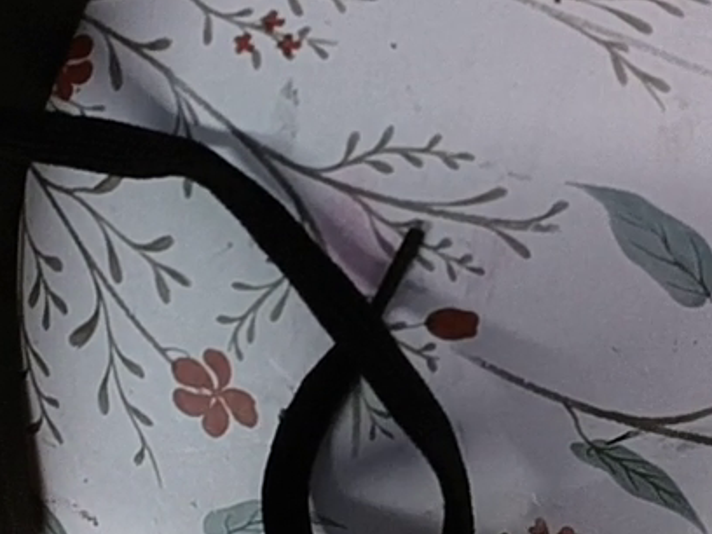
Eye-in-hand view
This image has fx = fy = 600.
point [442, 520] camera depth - 3.9in.
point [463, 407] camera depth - 3.8in.
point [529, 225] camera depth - 3.5in.
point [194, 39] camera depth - 3.9in.
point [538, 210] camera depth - 3.4in.
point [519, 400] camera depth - 3.6in.
